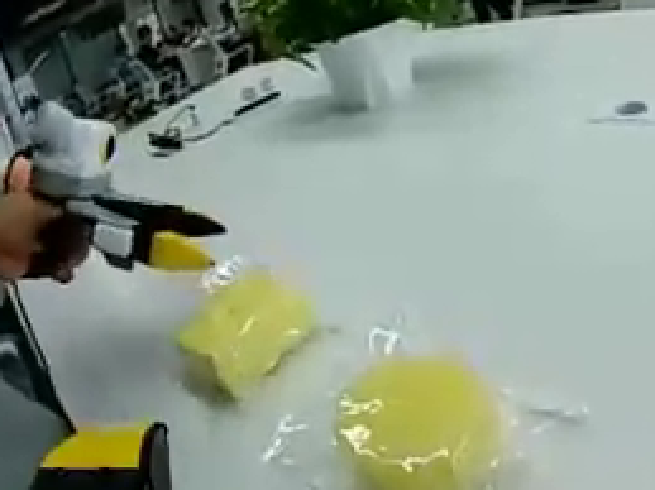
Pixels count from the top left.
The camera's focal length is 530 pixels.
**depth from camera for the surface at [643, 266]**
0.31 m.

**Estimate how far from the lens the squarish block located at [246, 324] is.**
0.37 m.

**camera to the rounder block located at [416, 430] distance pls**
0.23 m.

**Can you measure the rounder block located at [416, 430] to the potted plant located at [355, 3]?**
0.69 m.

**Give me the range from the camera to the potted plant located at [355, 3].**
0.75 m.

**Which is closer: the surface at [59, 84], the surface at [360, 324]?**
The surface at [360, 324].

